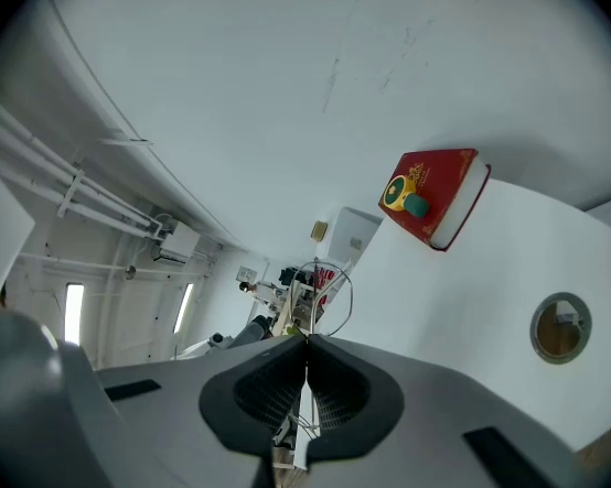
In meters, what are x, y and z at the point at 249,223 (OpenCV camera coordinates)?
(-0.615, -0.233, 1.797)

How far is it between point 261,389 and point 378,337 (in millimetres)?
358

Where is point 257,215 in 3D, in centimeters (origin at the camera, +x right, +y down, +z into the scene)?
(-43.7, -26.3, 148.9)

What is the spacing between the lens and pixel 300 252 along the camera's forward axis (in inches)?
95.41

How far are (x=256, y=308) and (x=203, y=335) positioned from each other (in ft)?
5.32

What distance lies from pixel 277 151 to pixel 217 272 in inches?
167.74

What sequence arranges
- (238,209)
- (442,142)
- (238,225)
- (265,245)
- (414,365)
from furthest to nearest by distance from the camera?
(265,245)
(238,225)
(238,209)
(442,142)
(414,365)

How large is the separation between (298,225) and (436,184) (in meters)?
1.19

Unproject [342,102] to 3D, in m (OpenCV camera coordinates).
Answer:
(0.095, -0.380, 0.368)

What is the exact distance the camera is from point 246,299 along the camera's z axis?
13.178ft

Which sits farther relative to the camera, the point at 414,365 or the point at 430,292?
the point at 430,292

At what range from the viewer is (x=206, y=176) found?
41.08 inches

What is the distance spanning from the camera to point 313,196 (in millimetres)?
890

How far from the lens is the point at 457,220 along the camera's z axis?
0.720ft

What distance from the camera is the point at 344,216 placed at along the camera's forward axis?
33.81 inches

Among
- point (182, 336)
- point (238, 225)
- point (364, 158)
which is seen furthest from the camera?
point (182, 336)

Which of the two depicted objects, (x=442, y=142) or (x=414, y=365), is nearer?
(x=414, y=365)

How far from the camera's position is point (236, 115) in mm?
500

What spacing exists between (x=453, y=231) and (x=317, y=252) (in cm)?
75.6

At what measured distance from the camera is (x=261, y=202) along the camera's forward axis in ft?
3.88

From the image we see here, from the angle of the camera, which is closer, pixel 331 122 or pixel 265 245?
pixel 331 122

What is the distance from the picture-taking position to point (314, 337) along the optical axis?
9.8cm

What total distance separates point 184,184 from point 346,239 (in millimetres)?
1483
